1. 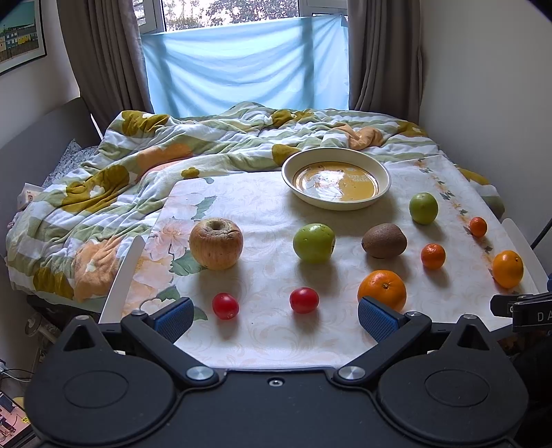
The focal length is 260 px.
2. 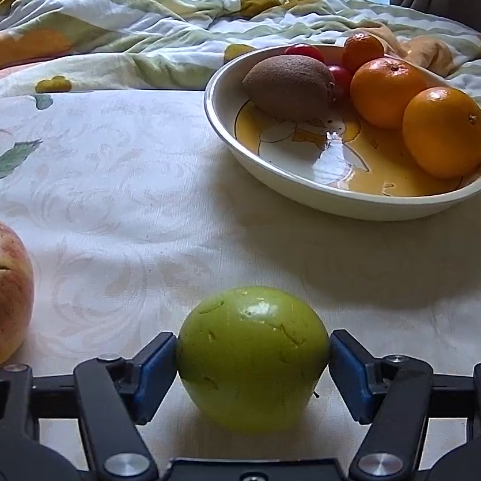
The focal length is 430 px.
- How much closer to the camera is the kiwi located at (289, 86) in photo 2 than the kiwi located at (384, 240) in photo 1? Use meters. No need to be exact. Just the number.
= 0.05
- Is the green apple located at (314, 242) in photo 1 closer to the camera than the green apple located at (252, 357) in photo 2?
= no
